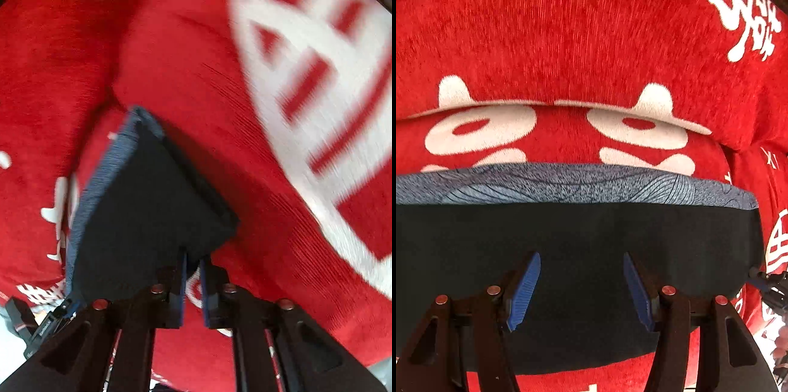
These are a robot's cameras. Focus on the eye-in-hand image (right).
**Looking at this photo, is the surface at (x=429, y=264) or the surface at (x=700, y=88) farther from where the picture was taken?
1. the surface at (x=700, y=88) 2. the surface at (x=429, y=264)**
1.

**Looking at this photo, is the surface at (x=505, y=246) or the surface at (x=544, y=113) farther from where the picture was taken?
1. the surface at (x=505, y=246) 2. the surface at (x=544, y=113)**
2.

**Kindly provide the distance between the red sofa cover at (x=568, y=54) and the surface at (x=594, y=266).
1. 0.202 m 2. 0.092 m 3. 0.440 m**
1.

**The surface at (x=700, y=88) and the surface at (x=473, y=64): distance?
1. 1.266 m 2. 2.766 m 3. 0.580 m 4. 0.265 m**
4.

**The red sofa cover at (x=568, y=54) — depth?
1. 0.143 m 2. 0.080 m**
1.

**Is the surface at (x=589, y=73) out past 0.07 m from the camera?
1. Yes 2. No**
1.

